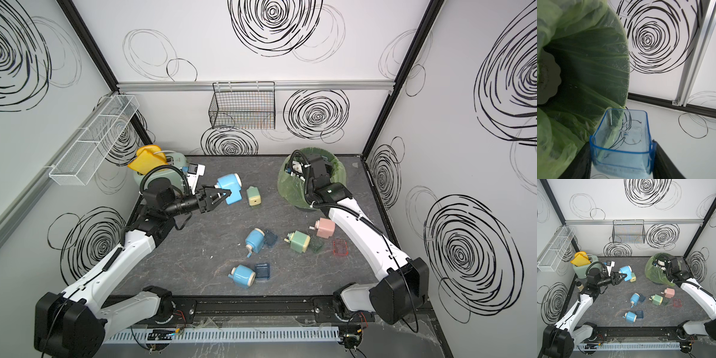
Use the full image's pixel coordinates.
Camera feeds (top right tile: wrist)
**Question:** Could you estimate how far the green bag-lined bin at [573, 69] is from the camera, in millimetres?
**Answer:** 263 millimetres.

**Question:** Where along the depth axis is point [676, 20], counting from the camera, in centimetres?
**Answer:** 33.6 centimetres.

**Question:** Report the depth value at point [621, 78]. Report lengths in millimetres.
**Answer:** 236 millimetres.

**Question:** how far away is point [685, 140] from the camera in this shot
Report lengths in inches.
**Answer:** 17.4 inches.

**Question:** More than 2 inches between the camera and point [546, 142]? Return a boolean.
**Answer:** True

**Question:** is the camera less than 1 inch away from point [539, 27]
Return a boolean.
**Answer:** False

